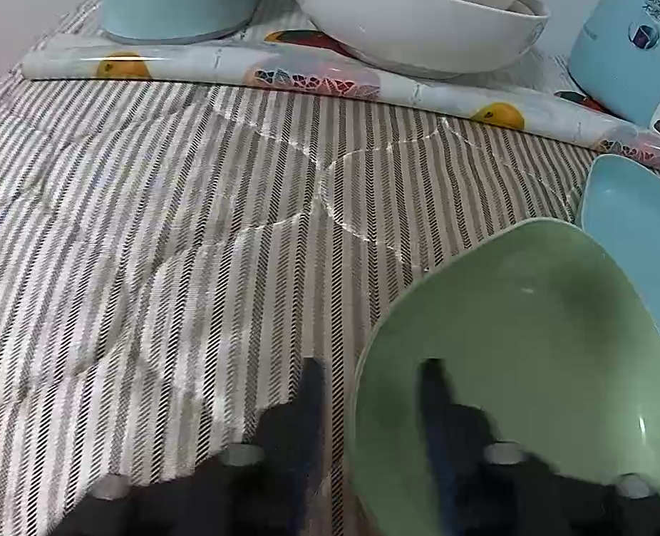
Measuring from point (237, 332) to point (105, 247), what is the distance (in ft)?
0.24

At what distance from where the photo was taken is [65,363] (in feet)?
0.48

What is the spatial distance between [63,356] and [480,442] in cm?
15.2

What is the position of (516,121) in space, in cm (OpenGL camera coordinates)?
(12.2, 9.8, -26.1)

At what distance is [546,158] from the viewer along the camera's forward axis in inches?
10.41

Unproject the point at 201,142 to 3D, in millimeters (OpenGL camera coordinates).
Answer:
(-70, 67, -223)

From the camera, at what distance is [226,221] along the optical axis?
19.6 cm

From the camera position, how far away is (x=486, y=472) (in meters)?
0.07

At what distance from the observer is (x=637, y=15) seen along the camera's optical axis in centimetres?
25.6

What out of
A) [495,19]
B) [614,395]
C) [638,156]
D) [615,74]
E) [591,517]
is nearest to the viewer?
[591,517]

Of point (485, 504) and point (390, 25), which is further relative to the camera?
point (390, 25)

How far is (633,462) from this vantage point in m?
0.14

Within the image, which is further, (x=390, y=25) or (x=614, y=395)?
(x=390, y=25)

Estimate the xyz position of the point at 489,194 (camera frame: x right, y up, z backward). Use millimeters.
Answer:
(88, 41, -231)

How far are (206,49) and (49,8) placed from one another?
0.30 meters

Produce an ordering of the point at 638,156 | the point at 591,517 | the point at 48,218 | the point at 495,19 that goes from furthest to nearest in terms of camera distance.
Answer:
the point at 638,156 → the point at 495,19 → the point at 48,218 → the point at 591,517

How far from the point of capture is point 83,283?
16.8cm

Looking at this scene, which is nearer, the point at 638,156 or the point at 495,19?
the point at 495,19

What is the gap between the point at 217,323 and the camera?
0.17 m

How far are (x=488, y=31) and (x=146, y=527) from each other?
27.1 cm

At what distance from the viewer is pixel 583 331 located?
0.504 feet

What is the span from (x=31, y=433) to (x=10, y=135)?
0.18 metres

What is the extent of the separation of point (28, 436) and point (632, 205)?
1.154ft
